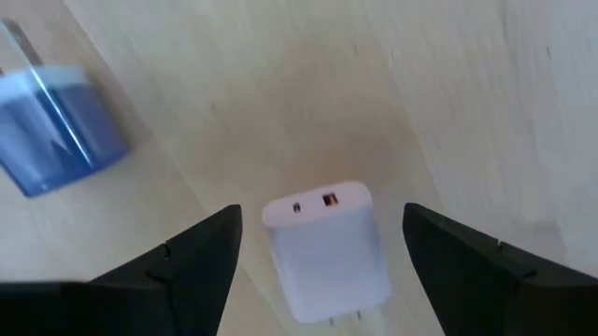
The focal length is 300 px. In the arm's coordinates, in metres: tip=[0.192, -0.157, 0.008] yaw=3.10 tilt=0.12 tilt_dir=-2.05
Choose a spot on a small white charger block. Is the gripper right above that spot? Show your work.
Small white charger block: pixel (326, 247)
Where the gripper would land: (327, 218)
Gap right in the picture ≈ -0.001 m
Gap up in the picture ≈ -0.010 m
Picture right, in the arm's axes = (cos(yaw), sin(yaw)) = (cos(3.10), sin(3.10)) = (-0.999, 0.042)
Picture up, in the arm's axes = (-sin(yaw), cos(yaw)) = (-0.042, -0.999)
Move = gap right × picture right + gap up × picture up = -0.001 × (-0.999, 0.042) + (-0.010) × (-0.042, -0.999) = (0.001, 0.010) m
Goal = tip + move = (0.192, -0.157) + (0.001, 0.010) = (0.193, -0.147) m
Distance to move = √(0.001² + 0.010²) = 0.010 m
Lined up (within 0.02 m)? 0.010 < 0.02, so yes
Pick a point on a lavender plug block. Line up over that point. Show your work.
Lavender plug block: pixel (56, 131)
Where the gripper would land: (327, 218)
Gap right in the picture ≈ -0.085 m
Gap up in the picture ≈ 0.031 m
Picture right, in the arm's axes = (cos(yaw), sin(yaw)) = (cos(3.10), sin(3.10)) = (-0.999, 0.042)
Picture up, in the arm's axes = (-sin(yaw), cos(yaw)) = (-0.042, -0.999)
Move = gap right × picture right + gap up × picture up = -0.085 × (-0.999, 0.042) + 0.031 × (-0.042, -0.999) = (0.084, -0.035) m
Goal = tip + move = (0.192, -0.157) + (0.084, -0.035) = (0.276, -0.192) m
Distance to move = √(0.084² + (-0.035)²) = 0.091 m
Lined up to begin with (within 0.02 m)? 0.091 ≥ 0.02, so no
